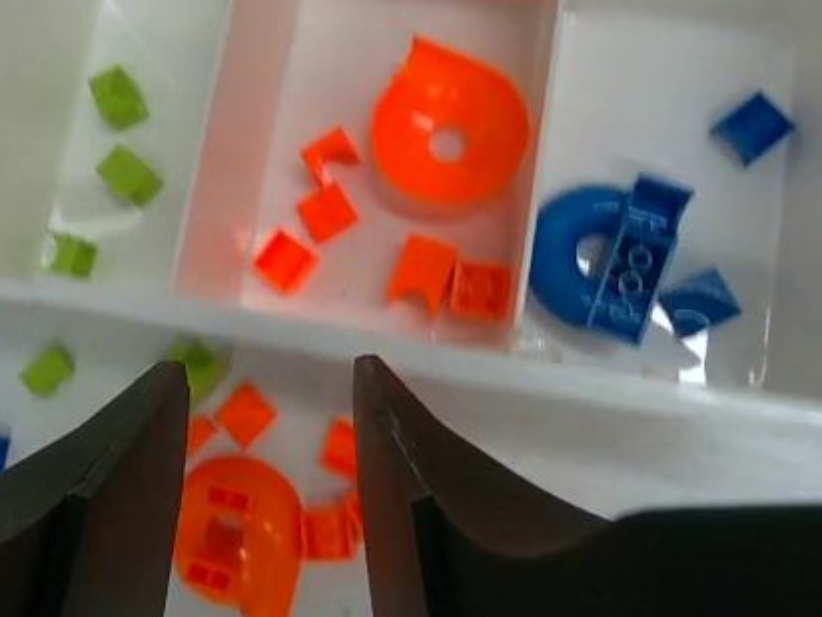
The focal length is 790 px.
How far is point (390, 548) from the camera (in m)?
0.089
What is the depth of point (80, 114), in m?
0.292
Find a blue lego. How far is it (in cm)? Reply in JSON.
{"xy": [753, 128], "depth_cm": 23.6}
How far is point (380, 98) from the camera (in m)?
0.246
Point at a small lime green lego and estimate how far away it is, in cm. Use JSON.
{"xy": [122, 168], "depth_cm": 26.8}
